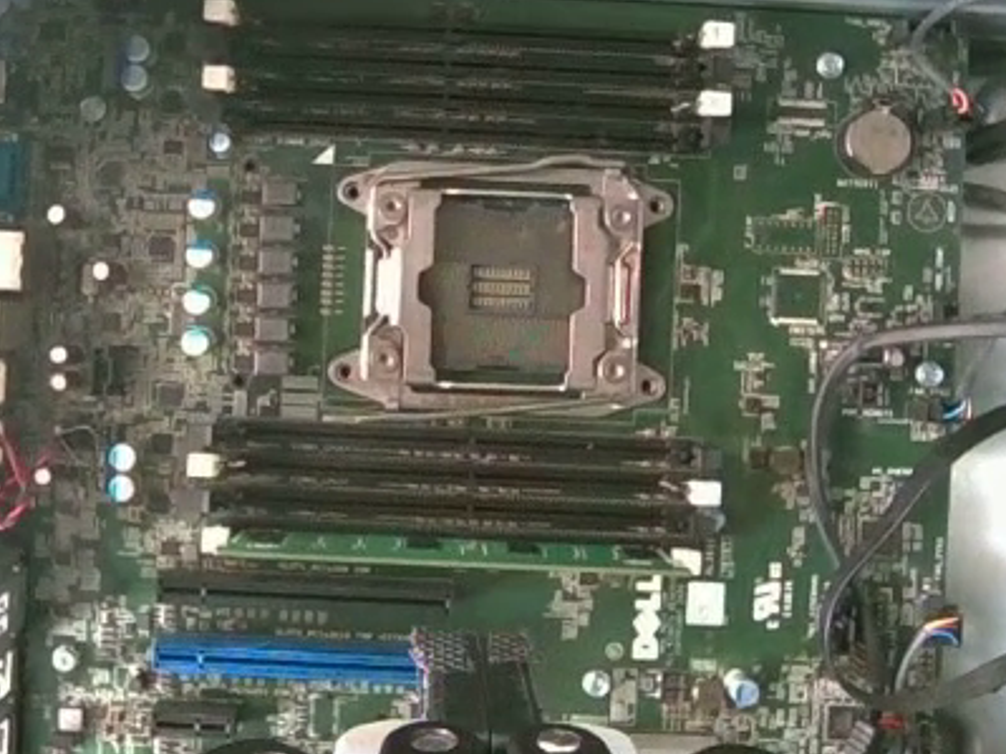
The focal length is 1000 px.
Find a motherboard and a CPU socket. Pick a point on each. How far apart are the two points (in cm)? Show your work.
Motherboard: pixel (442, 303), depth ~ 30.6 cm
CPU socket: pixel (505, 271), depth ~ 30.7 cm
Difference in the image plane ~ 2.2 cm
Depth difference = 30.7 - 30.6 = 0.1 cm
Distance = sqrt(difference in the image plane**2 + depth difference**2) = sqrt(2.2**2 + 0.1**2) = 2.2 cm
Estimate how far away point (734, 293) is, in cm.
30.9
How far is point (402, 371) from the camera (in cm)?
30.5
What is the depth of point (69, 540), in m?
0.309
